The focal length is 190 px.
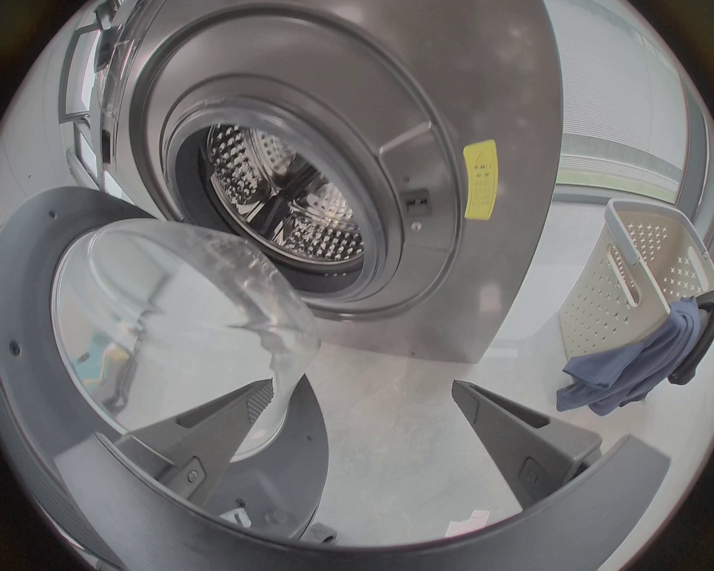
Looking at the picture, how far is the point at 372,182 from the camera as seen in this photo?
0.433 feet

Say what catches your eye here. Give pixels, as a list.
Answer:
- clothes [640, 361]

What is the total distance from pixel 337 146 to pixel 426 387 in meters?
0.52

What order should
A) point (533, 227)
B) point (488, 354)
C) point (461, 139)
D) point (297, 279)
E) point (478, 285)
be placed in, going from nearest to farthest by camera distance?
point (461, 139) → point (533, 227) → point (478, 285) → point (297, 279) → point (488, 354)

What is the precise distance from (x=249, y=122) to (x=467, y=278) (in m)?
0.23

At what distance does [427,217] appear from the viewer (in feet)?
0.46

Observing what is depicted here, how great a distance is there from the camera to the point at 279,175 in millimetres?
484

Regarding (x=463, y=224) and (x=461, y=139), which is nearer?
(x=461, y=139)

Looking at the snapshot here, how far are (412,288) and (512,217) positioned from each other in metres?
0.13

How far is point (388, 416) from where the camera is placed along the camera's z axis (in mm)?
435

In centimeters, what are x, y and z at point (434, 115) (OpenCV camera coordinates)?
(4.1, -8.9, 7.7)

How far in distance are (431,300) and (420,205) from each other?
132 mm

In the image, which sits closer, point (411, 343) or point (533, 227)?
point (533, 227)

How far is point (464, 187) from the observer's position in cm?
10.5

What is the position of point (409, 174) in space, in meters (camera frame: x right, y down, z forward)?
(0.035, -0.074, 0.116)

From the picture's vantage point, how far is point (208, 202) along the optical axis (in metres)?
0.26

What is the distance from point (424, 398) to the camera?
430mm

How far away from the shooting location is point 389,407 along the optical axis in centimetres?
44.6
